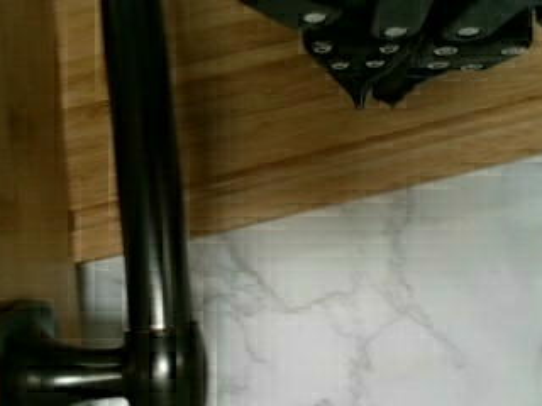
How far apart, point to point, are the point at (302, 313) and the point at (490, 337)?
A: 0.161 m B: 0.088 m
B

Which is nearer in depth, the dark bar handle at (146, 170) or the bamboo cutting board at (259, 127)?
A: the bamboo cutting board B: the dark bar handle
B

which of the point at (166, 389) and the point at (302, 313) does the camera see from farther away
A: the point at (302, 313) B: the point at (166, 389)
A

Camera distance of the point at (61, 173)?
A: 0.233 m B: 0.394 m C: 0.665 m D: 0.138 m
A

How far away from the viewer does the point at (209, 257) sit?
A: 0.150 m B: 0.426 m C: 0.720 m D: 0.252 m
D

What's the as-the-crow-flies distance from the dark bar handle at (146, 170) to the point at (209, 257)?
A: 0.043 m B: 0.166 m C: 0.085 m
C

